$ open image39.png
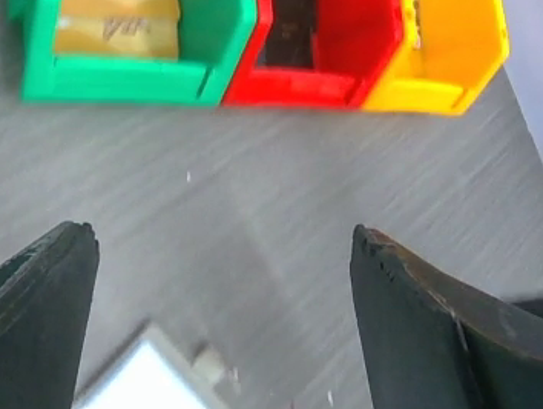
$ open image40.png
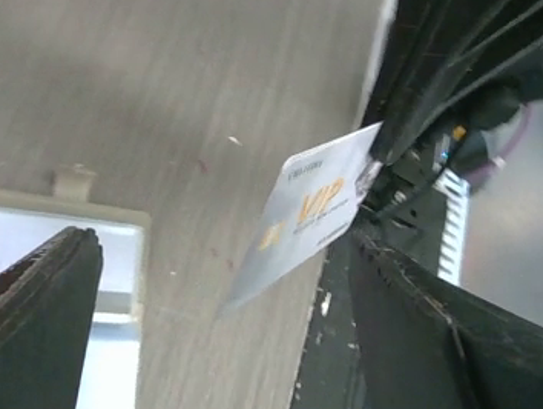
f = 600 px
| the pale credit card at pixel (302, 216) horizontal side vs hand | right |
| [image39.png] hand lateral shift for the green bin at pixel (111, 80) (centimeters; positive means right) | -6.3 |
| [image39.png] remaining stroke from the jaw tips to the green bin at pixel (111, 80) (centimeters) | 16.5 |
